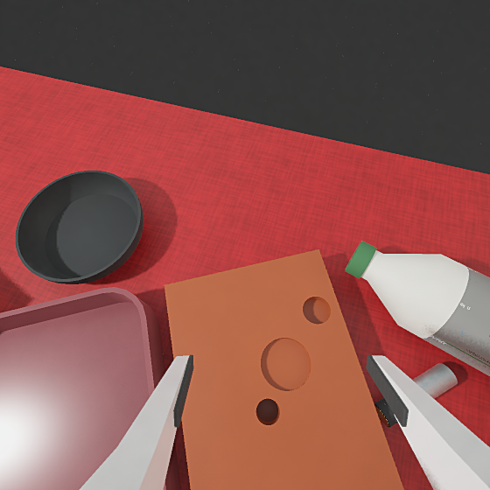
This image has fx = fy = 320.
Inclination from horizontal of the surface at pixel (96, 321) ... 0 deg
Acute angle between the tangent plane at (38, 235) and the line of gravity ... 33 deg
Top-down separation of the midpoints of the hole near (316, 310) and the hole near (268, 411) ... 8.5 cm
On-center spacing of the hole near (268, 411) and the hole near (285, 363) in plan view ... 3.6 cm
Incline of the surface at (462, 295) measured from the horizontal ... 8 deg
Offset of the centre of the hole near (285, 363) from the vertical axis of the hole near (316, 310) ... 4.9 cm
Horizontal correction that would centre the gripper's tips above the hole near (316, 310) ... 6.4 cm
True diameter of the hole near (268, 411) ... 1.7 cm
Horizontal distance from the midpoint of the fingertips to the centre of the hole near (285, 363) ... 1.5 cm
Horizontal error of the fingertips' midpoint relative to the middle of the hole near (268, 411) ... 2.4 cm
